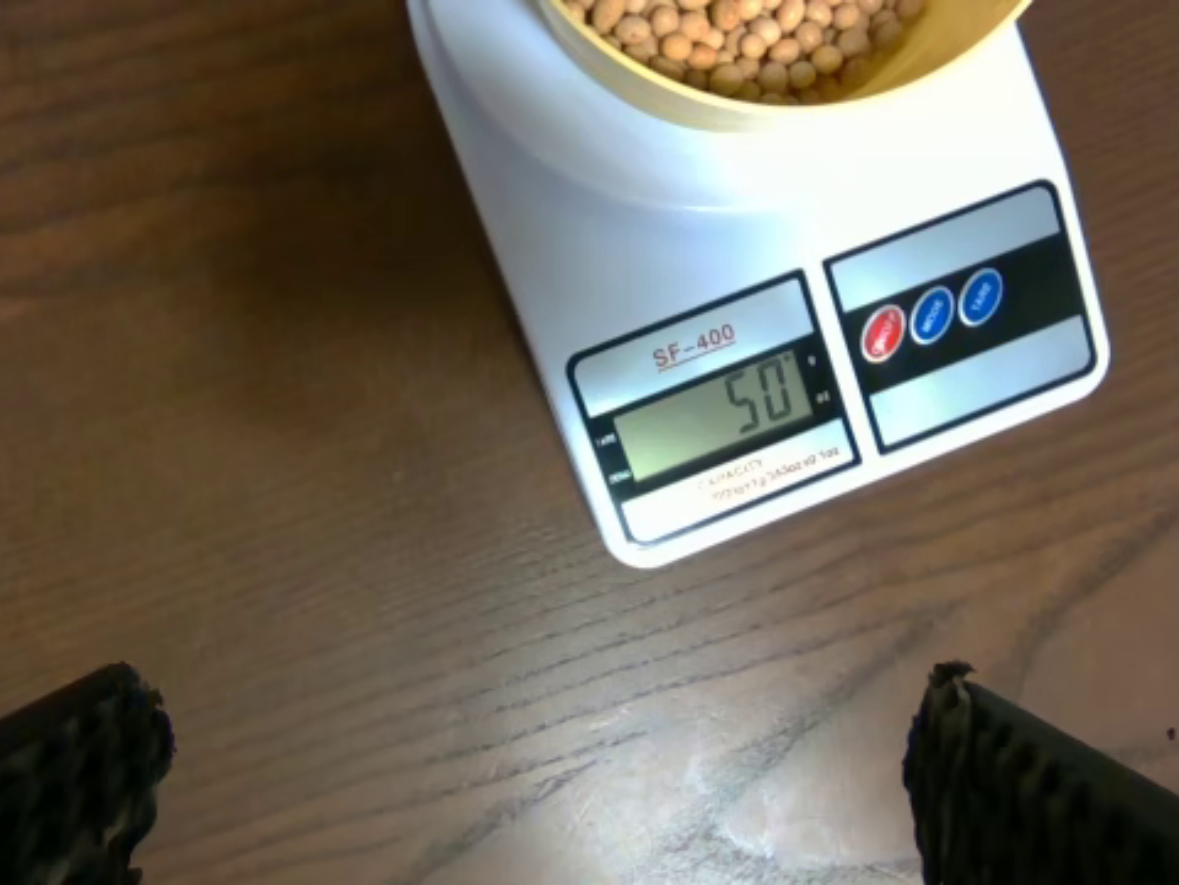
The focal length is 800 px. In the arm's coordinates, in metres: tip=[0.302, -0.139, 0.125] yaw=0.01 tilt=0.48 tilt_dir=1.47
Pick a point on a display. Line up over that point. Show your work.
Display: at (750, 401)
Where the gripper would land: (515, 570)
Offset right in the picture ≈ 0.061 m
Offset up in the picture ≈ 0.048 m
Picture right, in the arm's axes = (cos(yaw), sin(yaw)) = (cos(0.01), sin(0.01)) = (1.000, 0.010)
Picture up, in the arm's axes = (-sin(yaw), cos(yaw)) = (-0.010, 1.000)
Move = offset right × picture right + offset up × picture up = 0.061 × (1.000, 0.010) + 0.048 × (-0.010, 1.000) = (0.061, 0.049) m
New position = tip + move = (0.302, -0.139) + (0.061, 0.049) = (0.363, -0.090) m
Distance to move = √(0.061² + 0.049²) = 0.078 m
Already lined up (within 0.02 m)? 0.078 ≥ 0.02, so no
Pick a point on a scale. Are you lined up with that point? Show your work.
Scale: at (804, 296)
Where the gripper would land: (515, 570)
Offset right in the picture ≈ 0.075 m
Offset up in the picture ≈ 0.076 m
Picture right, in the arm's axes = (cos(yaw), sin(yaw)) = (cos(0.01), sin(0.01)) = (1.000, 0.010)
Picture up, in the arm's axes = (-sin(yaw), cos(yaw)) = (-0.010, 1.000)
Move = offset right × picture right + offset up × picture up = 0.075 × (1.000, 0.010) + 0.076 × (-0.010, 1.000) = (0.074, 0.077) m
New position = tip + move = (0.302, -0.139) + (0.074, 0.077) = (0.376, -0.062) m
Distance to move = √(0.074² + 0.077²) = 0.107 m
Lined up (within 0.02 m)? 0.107 ≥ 0.02, so no
